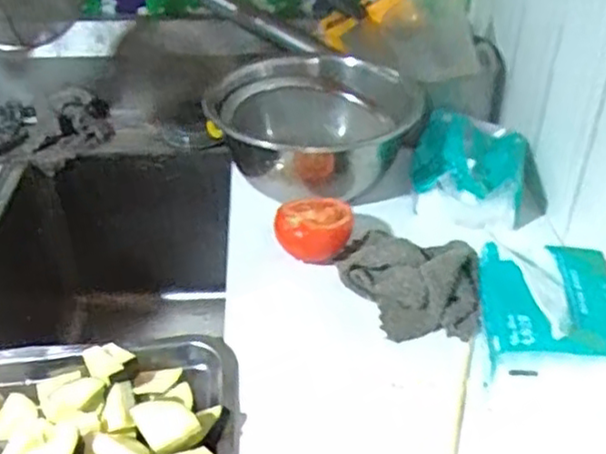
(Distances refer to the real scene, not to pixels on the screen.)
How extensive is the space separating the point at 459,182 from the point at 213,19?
0.375 metres

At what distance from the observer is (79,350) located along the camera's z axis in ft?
1.705

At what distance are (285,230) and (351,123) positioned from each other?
18.2cm

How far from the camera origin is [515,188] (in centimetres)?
62.5

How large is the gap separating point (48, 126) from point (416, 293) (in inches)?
20.53

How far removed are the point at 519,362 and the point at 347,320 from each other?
0.156 metres

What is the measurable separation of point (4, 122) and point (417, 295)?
1.799 ft

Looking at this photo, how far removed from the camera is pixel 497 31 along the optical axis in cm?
77.3

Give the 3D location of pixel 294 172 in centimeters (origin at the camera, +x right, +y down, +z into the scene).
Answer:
(-0.7, -5.0, 64.1)

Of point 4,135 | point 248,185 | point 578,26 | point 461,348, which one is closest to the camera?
point 461,348

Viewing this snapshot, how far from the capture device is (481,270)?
52.9 cm

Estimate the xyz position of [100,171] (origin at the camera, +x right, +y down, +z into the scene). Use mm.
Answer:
(-249, -69, 868)

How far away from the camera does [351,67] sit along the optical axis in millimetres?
695

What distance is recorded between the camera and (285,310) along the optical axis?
59.9 centimetres

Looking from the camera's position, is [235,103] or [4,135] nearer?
[235,103]

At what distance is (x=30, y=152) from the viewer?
805 millimetres

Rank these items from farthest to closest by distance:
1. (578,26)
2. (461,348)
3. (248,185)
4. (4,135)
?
(4,135) → (248,185) → (578,26) → (461,348)

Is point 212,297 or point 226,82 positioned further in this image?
point 212,297

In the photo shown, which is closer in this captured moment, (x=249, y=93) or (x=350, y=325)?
(x=350, y=325)

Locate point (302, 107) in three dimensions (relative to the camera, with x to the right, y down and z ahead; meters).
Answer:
(-0.001, -0.126, 0.740)

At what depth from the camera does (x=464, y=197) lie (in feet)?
2.104

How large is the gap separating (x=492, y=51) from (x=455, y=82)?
0.265 feet

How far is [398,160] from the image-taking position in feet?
2.281
